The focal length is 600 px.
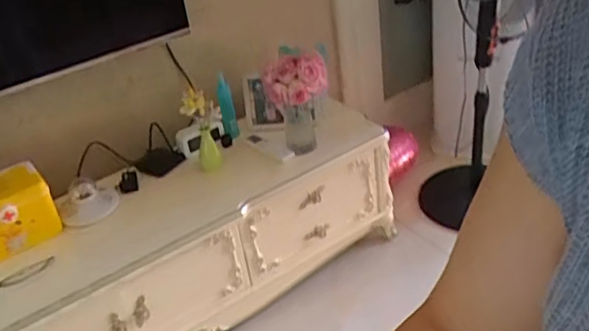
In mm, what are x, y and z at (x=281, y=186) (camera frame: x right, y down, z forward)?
(-36, 58, 1624)

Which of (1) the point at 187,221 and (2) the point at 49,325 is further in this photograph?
(1) the point at 187,221

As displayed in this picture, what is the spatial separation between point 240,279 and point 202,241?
0.202 metres

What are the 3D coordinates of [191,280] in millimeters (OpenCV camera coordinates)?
(-266, 295, 1541)

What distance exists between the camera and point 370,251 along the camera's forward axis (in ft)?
6.361

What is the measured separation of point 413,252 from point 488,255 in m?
1.594

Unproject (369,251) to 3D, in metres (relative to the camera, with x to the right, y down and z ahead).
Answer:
(0.242, 0.276, 1.938)

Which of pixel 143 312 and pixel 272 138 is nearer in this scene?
pixel 143 312

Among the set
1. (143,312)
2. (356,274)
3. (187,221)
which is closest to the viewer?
(143,312)

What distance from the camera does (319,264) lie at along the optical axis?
6.062 ft

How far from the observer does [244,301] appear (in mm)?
1693

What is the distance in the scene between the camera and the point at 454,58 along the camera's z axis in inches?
92.97

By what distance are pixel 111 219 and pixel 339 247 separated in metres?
0.701

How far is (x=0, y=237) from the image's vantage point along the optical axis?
142.1 centimetres

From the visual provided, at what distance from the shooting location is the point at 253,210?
1584mm

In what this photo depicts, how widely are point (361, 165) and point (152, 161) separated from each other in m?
0.608

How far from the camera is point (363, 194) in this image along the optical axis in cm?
184.1

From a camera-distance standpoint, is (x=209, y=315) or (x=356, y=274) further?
(x=356, y=274)

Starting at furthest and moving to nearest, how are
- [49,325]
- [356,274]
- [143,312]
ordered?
[356,274] → [143,312] → [49,325]

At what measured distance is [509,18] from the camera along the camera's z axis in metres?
1.700

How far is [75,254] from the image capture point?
147.3cm

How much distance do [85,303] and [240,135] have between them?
2.277ft

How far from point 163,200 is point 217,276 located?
0.840ft
